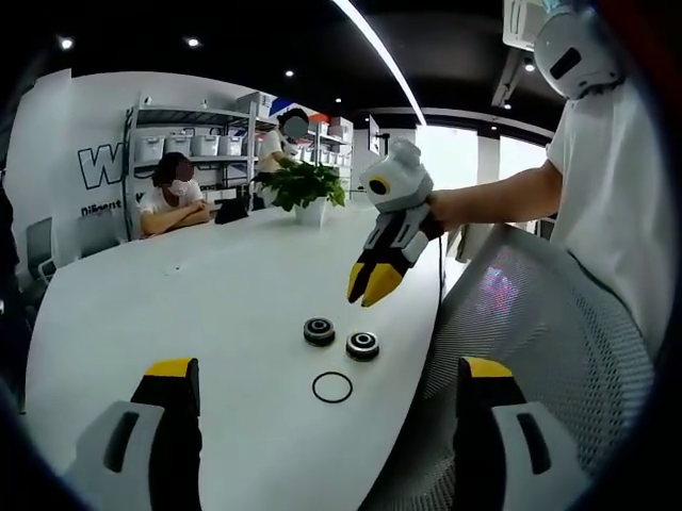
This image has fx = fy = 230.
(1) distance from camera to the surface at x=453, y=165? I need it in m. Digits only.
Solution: 4.870
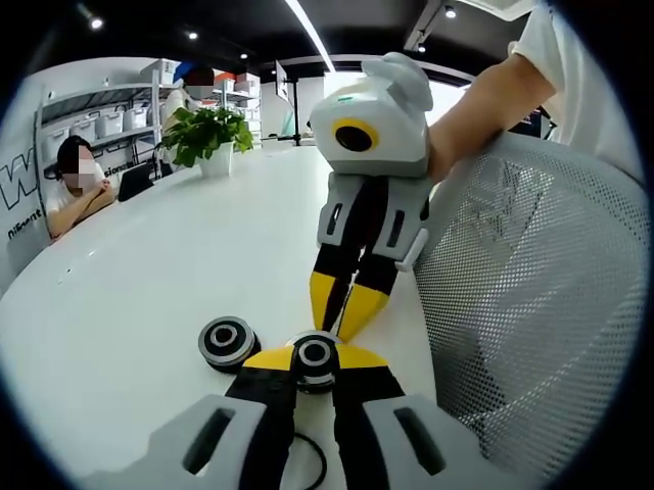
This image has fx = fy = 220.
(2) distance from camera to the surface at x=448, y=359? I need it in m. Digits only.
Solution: 0.140
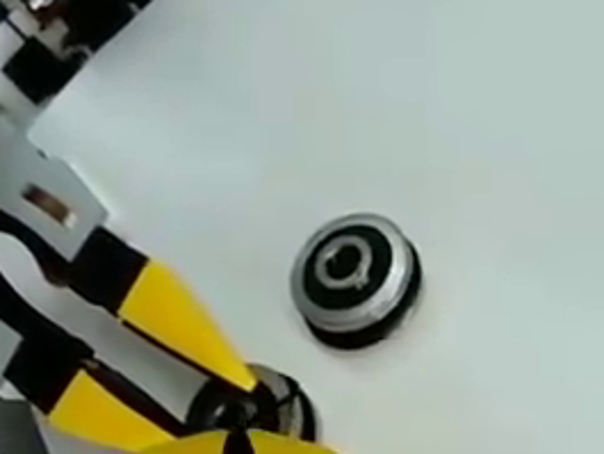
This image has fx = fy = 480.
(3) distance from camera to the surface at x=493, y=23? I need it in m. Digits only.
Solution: 0.218
